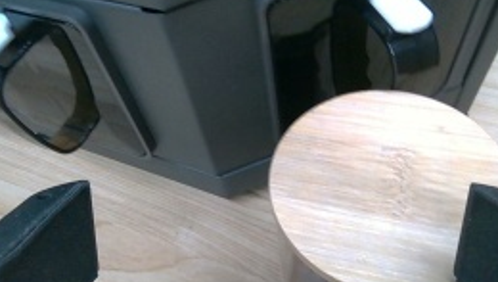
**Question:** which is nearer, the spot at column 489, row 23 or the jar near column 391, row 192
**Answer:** the jar near column 391, row 192

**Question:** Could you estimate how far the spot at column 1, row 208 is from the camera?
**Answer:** roughly 9.0 inches

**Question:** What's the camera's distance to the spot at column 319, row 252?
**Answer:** roughly 4.2 inches

